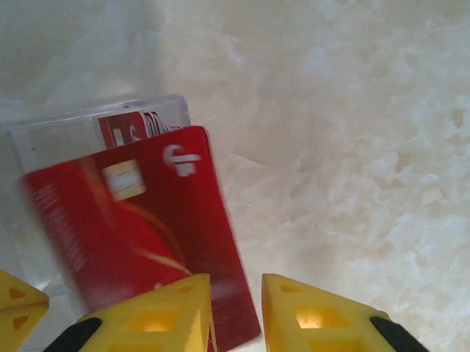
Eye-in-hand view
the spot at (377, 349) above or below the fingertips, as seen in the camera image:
below
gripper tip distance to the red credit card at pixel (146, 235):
3.5 centimeters
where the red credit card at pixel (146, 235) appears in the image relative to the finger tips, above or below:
above
